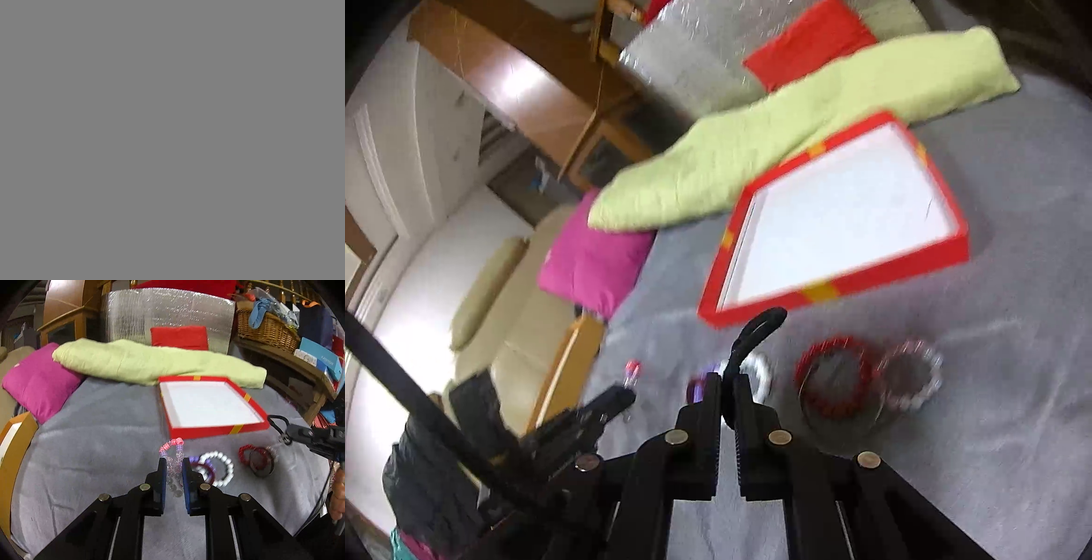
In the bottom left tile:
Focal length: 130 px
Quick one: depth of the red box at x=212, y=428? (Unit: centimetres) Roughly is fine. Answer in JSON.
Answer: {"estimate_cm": 24}
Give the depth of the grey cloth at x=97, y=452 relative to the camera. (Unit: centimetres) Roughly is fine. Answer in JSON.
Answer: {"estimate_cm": 21}
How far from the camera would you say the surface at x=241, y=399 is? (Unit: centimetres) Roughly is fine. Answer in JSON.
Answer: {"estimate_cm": 39}
